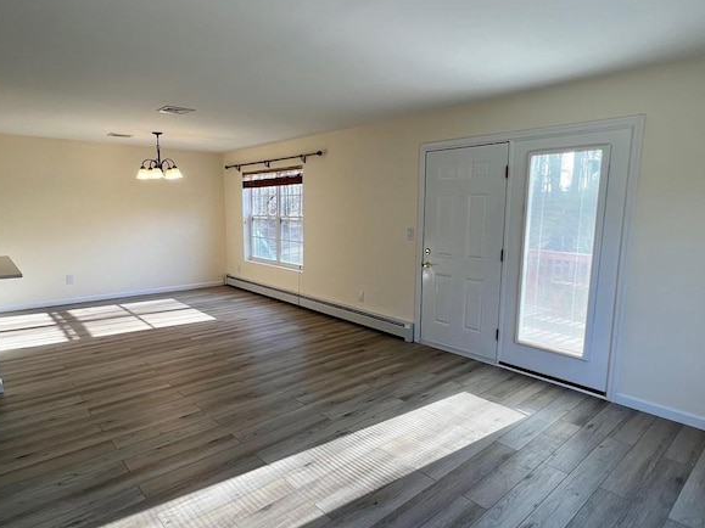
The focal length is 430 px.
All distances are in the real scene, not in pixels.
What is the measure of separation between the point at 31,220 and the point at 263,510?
19.1ft

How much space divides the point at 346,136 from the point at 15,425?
420cm

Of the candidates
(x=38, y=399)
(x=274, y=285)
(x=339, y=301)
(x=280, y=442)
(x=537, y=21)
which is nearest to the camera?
(x=537, y=21)

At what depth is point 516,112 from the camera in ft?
11.9

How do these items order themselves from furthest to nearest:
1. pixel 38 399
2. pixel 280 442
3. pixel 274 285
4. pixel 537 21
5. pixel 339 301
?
1. pixel 274 285
2. pixel 339 301
3. pixel 38 399
4. pixel 280 442
5. pixel 537 21

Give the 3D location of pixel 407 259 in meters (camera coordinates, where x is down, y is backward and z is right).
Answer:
(-0.04, -4.70, 0.60)

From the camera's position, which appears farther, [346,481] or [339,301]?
[339,301]

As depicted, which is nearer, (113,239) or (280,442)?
(280,442)

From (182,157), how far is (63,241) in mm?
2204

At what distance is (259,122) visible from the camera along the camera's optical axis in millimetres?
4810

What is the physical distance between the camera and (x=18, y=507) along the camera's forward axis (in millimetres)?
2064

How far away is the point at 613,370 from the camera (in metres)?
3.19

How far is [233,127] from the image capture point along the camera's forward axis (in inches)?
201

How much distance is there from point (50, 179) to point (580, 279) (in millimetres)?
6696

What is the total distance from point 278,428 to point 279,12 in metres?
2.44

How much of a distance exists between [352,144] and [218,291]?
12.1 ft

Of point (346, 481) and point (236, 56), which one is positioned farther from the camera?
point (236, 56)

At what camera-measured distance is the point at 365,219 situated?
5.14 meters

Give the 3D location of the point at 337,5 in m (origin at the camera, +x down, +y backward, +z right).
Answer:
(-1.23, -2.07, -0.07)

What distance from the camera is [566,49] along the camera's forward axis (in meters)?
2.59

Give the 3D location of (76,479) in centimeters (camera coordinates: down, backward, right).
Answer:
(117, -228, -149)

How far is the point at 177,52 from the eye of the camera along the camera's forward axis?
2.69 m

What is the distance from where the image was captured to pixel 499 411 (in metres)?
3.07
